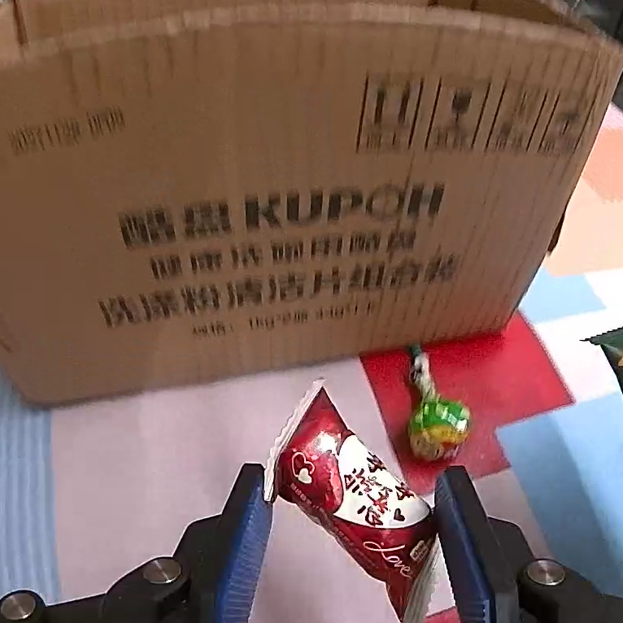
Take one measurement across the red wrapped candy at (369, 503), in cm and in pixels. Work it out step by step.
True size ≈ 2.2 cm
Endpoints: (332, 536), (402, 475)
Size in pixels = √((402 - 332)² + (536 - 475)²) = 93 px
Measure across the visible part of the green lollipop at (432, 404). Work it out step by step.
True size ≈ 2.1 cm
Endpoints: (413, 403), (465, 406)
Size in pixels = √((465 - 413)² + (406 - 403)²) = 52 px
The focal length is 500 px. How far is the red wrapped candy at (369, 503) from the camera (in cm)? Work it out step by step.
Depth = focal length · true size / size in pixels = 500 · 2.2 / 93 = 11.8 cm
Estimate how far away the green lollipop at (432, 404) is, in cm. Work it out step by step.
Depth = focal length · true size / size in pixels = 500 · 2.1 / 52 = 20.2 cm
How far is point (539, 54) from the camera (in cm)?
11.8
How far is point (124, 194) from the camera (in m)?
0.123
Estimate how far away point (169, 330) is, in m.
0.174
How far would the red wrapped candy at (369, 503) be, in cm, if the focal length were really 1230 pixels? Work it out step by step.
Depth = focal length · true size / size in pixels = 1230 · 2.2 / 93 = 29.1 cm
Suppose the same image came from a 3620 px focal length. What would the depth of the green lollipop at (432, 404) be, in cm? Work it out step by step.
Depth = focal length · true size / size in pixels = 3620 · 2.1 / 52 = 146.2 cm
